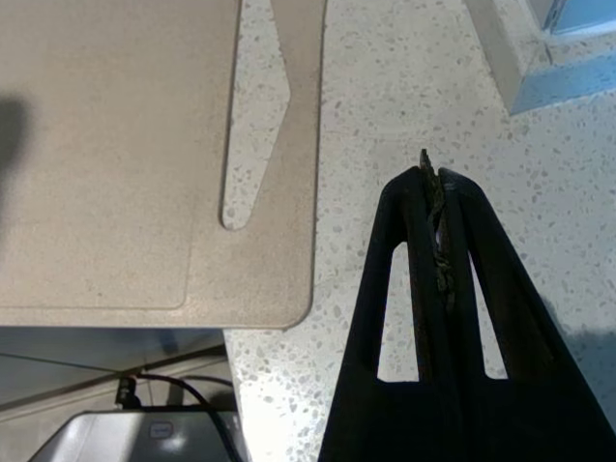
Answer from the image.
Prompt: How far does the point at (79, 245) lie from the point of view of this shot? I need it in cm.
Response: The camera is 33.2 cm from the point at (79, 245).

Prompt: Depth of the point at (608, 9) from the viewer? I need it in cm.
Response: Around 27.4 cm.

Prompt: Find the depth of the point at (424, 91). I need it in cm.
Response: It's 34.0 cm away.

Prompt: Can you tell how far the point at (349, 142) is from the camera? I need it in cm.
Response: Its depth is about 33.6 cm.

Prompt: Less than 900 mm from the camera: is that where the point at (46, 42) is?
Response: Yes.

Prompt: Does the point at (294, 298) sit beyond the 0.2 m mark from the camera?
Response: Yes.

